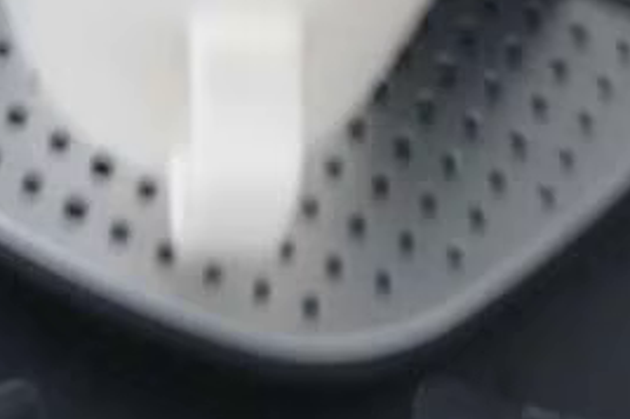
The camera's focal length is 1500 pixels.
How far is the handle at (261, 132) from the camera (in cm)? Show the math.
Physical span ≈ 1.5 cm
Opposite edges: (188, 124), (305, 137)
Span in pixels = √((305 − 188)² + (137 − 124)²) = 118 px
Depth = focal length × physical span ÷ span in pixels = 1500 × 1.5 ÷ 118 = 19.1 cm
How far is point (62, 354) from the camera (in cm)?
29.5
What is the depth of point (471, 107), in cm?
27.6
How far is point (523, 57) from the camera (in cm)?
27.9
